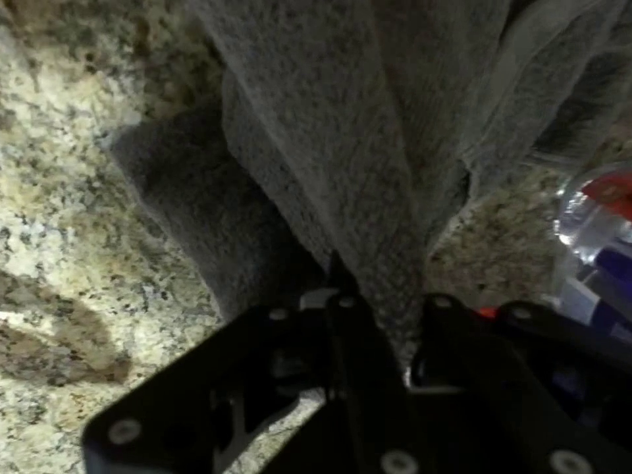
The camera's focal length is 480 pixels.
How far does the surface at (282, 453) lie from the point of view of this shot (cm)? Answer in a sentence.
That's 8.2cm.

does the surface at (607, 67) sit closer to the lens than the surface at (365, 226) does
No.

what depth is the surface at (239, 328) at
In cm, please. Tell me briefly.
Maybe 11.5cm.

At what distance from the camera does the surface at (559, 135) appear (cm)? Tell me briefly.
About 30.7cm from the camera.

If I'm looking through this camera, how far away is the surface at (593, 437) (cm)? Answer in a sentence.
It's about 7.7cm away.

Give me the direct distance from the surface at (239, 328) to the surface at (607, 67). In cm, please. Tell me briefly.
Best guess: 27.7cm.

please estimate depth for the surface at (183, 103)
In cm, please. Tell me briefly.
Depth: 25.5cm.

